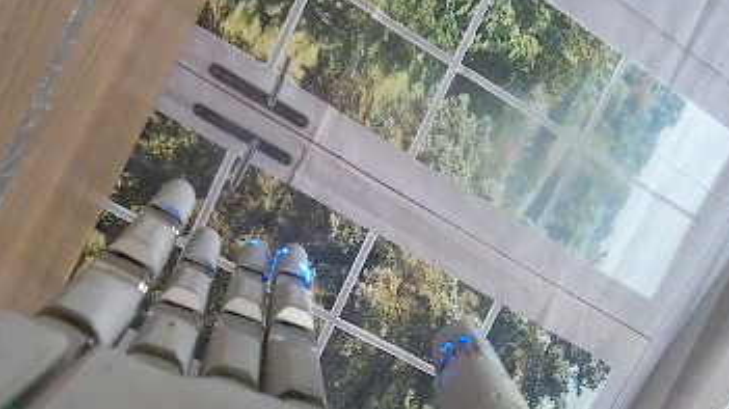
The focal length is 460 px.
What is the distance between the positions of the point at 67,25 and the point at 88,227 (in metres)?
0.27

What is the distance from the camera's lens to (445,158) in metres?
0.61

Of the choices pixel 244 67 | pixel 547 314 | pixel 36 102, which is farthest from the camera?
pixel 547 314

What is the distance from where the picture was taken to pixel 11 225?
11.47 inches

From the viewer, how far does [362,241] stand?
58.5 centimetres

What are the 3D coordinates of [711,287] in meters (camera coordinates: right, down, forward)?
(0.475, 0.112, 0.708)

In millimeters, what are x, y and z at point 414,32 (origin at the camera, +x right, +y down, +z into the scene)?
(54, -186, 595)

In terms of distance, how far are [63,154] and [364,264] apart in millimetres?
359

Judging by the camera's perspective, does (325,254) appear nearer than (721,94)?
Yes

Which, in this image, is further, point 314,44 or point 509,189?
point 509,189

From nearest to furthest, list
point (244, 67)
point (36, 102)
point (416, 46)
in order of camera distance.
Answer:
point (36, 102) < point (244, 67) < point (416, 46)

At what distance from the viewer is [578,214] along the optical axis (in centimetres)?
65.6

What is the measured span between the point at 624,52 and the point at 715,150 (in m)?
0.18

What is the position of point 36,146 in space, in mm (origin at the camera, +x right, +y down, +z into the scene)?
(-212, -35, 281)

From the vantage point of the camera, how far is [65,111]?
297mm

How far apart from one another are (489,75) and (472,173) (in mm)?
110

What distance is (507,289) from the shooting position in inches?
25.09

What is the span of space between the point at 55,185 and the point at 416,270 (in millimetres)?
417

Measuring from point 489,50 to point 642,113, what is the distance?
0.22m

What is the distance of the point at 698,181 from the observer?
694 millimetres

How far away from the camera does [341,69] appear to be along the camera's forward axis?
22.57 inches

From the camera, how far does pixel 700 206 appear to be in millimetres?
697
